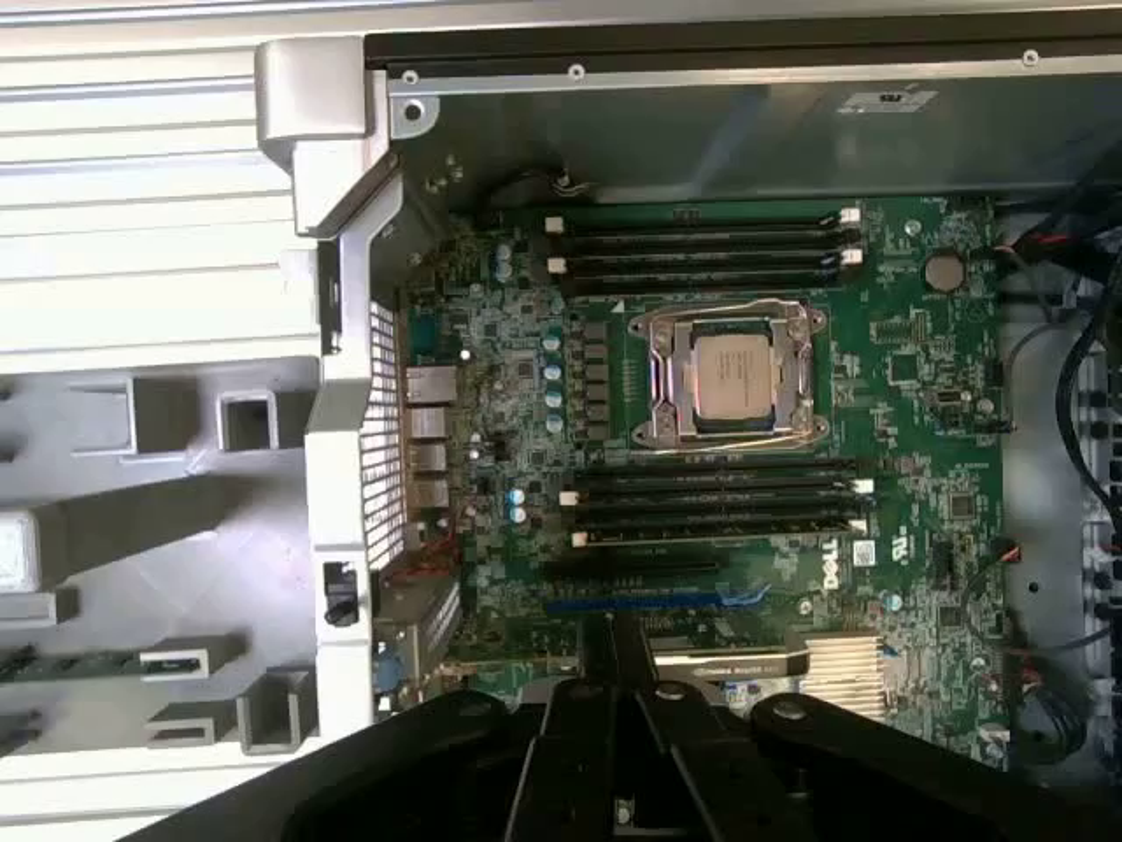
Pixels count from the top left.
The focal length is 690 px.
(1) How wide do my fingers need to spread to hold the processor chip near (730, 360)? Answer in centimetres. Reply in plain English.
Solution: Width-wise, the processor chip near (730, 360) comes in at 3.7 cm.
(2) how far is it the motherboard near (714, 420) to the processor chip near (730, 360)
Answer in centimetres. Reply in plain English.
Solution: The distance separating the motherboard near (714, 420) and the processor chip near (730, 360) is roughly 3.1 cm.
